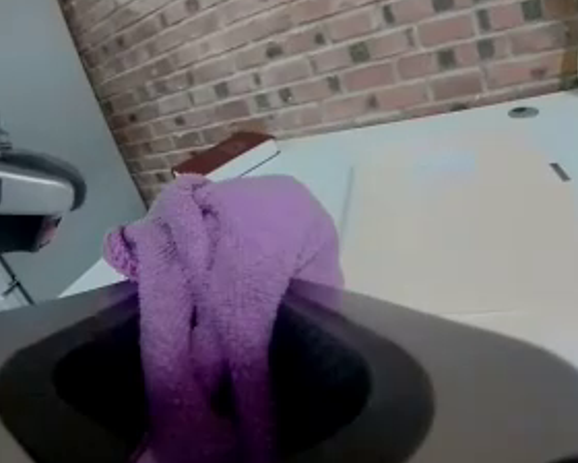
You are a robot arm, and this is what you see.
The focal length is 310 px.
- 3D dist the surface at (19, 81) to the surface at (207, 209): 91.6 cm
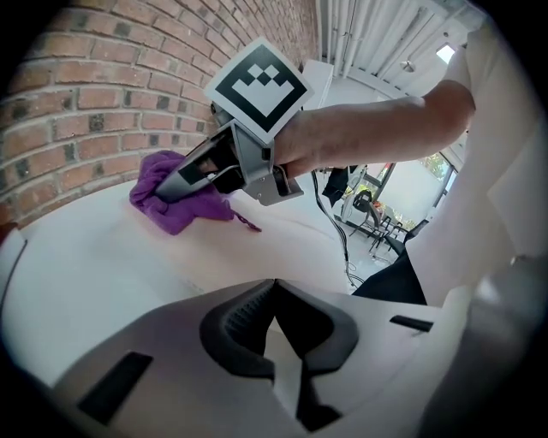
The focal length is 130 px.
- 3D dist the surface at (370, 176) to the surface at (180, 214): 346.8 cm
